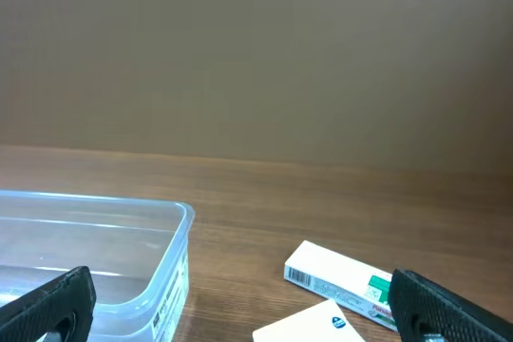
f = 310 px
Is the container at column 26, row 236 left or right of the gripper, and by how much? [cm]
Roughly 24 centimetres left.
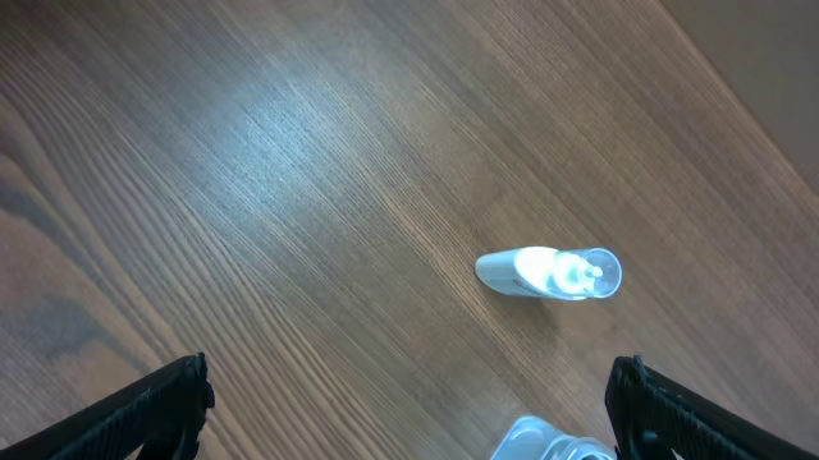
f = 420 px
Is the white bottle at column 535, row 270 left or right of the gripper, and by how much? [cm]
Roughly 9 centimetres right.
